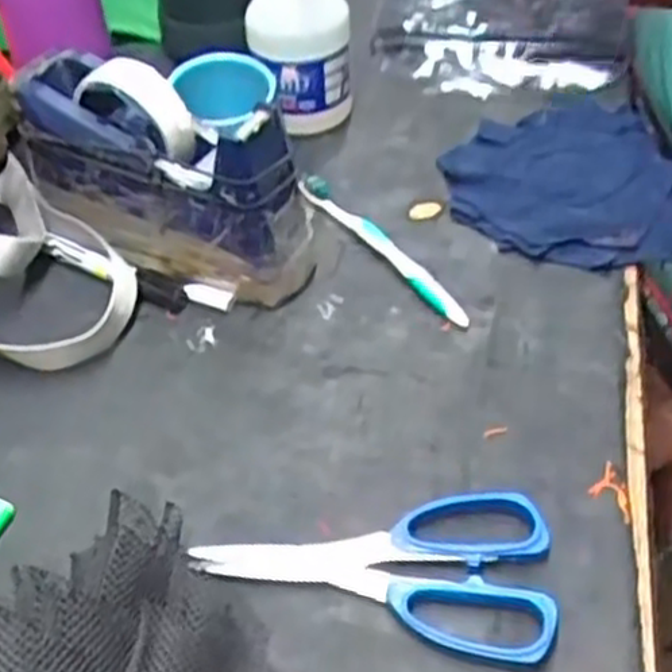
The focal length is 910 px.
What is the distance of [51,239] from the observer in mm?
622

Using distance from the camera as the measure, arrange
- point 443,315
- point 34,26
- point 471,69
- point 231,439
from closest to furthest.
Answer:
1. point 231,439
2. point 443,315
3. point 34,26
4. point 471,69

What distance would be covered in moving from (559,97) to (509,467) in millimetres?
351

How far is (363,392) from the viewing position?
53.5 cm

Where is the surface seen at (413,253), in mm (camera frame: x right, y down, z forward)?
(52, -56, 615)

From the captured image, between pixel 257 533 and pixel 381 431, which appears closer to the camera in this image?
pixel 257 533

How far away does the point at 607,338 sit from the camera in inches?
21.99

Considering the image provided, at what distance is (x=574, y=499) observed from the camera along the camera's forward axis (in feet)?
1.564

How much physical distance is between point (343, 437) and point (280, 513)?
60mm

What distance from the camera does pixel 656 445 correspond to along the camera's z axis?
110.4 centimetres

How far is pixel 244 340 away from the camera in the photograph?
0.567 m

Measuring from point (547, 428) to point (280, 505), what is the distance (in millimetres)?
154

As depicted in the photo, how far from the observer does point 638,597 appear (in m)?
0.438

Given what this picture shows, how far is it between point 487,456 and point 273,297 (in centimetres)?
17.3

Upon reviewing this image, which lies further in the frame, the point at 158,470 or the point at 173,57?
the point at 173,57

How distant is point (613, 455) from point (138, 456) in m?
0.261

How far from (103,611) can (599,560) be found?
238 millimetres

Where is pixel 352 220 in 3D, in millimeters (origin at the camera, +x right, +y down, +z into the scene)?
(11, -79, 629)

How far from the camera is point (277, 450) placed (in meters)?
0.504

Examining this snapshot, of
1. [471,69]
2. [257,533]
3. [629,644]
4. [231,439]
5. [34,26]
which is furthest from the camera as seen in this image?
[471,69]

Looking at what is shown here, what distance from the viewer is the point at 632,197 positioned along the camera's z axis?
0.644 m

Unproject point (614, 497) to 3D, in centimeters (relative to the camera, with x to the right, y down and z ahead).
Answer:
(14.3, 8.3, 47.9)

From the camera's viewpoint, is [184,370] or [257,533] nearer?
[257,533]
